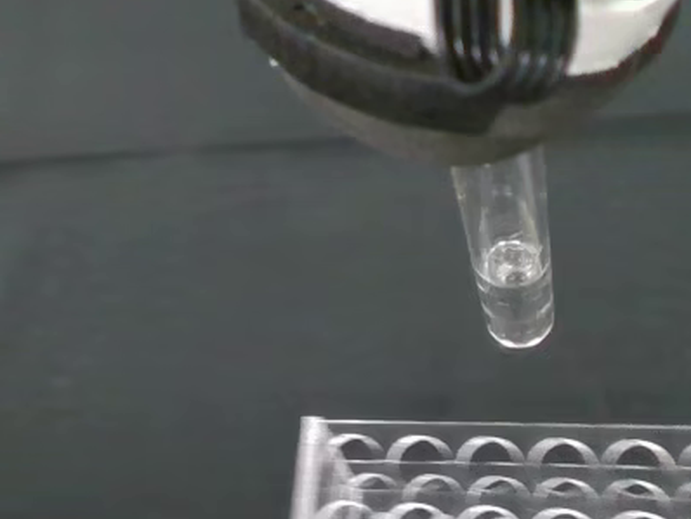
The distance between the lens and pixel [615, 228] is 47.8 centimetres.
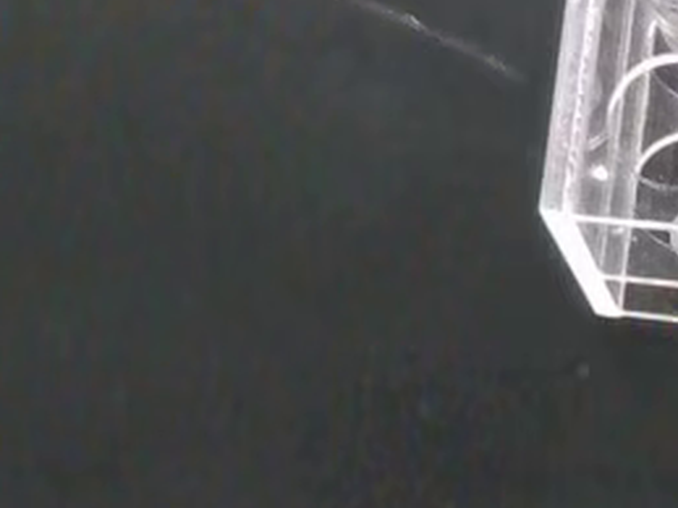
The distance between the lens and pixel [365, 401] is 29.7 centimetres.
